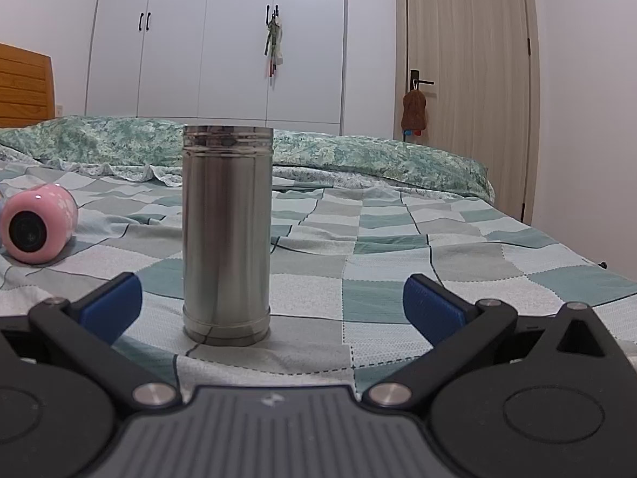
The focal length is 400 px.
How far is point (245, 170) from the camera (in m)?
0.255
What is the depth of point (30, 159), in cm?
122.2
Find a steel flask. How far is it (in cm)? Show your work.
Position in the image: (226, 234)
Endpoints: (183, 234), (270, 236)
Apparent span = sqrt((270 - 183)**2 + (236 - 234)**2) = 87 px
Real span ~ 5.9 cm
Depth = focal length * real span / apparent span = 400 * 5.9 / 87 = 27.1 cm
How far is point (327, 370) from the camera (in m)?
0.210
